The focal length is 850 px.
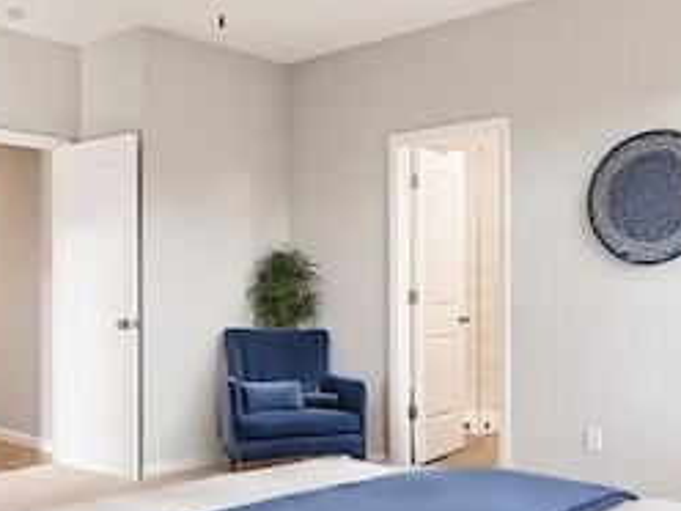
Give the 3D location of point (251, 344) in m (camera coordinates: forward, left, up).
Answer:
(5.49, 0.59, -0.59)

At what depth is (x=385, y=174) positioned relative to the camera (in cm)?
569

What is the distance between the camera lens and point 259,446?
485 centimetres

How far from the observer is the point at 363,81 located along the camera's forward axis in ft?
19.2

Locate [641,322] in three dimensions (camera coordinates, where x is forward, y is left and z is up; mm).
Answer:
(4514, -1580, -361)

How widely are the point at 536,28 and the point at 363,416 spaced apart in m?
2.51

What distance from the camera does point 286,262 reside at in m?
5.98

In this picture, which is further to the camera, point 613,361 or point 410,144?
point 410,144

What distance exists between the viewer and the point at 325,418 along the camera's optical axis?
16.4 ft

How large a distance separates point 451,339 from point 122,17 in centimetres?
314

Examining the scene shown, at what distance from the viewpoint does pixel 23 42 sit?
18.2ft

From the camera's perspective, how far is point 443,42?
541 cm

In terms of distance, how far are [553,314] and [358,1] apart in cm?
212

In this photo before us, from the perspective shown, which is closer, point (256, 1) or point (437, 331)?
point (256, 1)

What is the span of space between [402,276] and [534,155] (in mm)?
1192

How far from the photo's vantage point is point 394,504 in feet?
7.62

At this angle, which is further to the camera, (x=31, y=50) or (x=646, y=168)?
(x=31, y=50)

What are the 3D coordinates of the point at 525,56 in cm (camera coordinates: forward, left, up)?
(502, -107, 114)

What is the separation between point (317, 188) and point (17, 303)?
8.24ft

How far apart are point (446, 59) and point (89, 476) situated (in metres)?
3.47

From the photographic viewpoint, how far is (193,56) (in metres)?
5.69
